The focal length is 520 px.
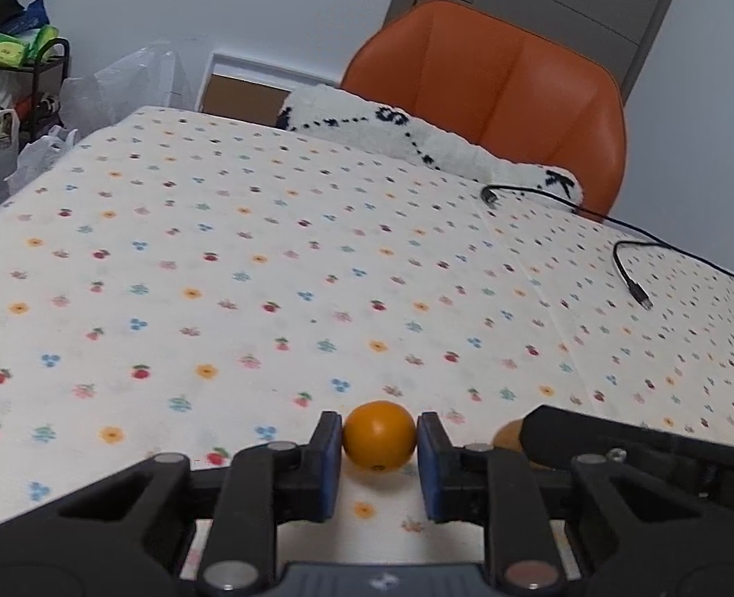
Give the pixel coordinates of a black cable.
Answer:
[638,292]

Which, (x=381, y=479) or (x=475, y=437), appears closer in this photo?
(x=381, y=479)

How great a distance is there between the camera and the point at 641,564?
0.181 feet

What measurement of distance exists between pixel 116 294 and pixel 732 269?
1292mm

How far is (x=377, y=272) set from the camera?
284mm

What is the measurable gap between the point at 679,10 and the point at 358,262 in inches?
67.41

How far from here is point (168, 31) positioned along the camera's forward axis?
1379mm

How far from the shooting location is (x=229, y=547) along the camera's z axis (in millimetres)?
67

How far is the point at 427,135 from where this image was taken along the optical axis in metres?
0.730

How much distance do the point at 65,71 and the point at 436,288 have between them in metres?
1.659

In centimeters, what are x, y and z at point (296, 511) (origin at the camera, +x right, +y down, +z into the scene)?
(-1.5, 4.5, 10.1)

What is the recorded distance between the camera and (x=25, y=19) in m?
1.167

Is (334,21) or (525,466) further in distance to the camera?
(334,21)

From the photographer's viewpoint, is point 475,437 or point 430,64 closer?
point 475,437

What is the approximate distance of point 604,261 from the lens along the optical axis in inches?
16.29

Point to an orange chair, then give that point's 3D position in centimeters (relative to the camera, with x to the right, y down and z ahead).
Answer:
(491,97), at (20.7, -33.8, 79.9)

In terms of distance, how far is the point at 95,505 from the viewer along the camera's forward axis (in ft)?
0.258

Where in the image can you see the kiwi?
(509,436)

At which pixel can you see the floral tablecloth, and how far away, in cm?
(249, 290), 23.7 cm

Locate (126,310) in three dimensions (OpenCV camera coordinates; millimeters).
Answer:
(-102, 5, 202)

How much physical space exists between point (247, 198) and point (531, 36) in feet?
2.375
